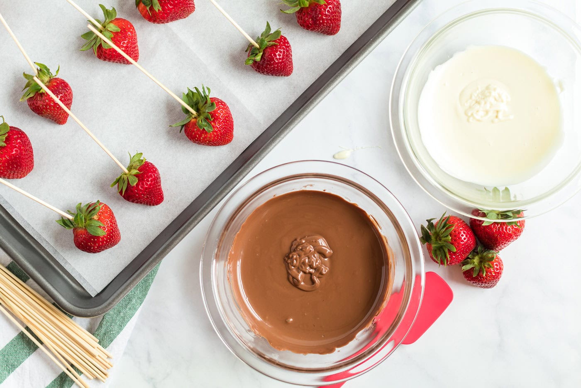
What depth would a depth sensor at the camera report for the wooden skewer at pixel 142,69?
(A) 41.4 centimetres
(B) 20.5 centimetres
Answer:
(A)
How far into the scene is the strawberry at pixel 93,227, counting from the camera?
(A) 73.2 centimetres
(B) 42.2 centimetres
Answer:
(B)
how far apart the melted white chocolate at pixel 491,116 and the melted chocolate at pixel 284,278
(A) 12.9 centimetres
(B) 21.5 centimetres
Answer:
(B)
